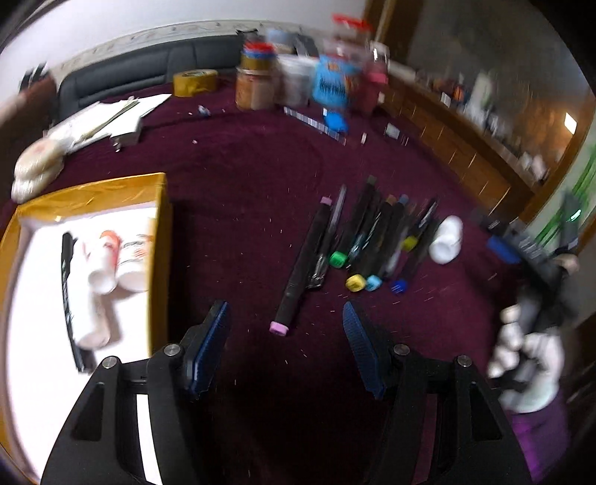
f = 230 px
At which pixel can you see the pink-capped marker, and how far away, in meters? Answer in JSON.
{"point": [302, 267], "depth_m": 0.18}

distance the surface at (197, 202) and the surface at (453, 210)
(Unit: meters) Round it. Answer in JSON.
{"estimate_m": 0.38}

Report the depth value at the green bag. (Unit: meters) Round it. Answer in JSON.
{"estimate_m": null}

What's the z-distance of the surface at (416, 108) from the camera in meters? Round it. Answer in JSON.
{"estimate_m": 0.87}

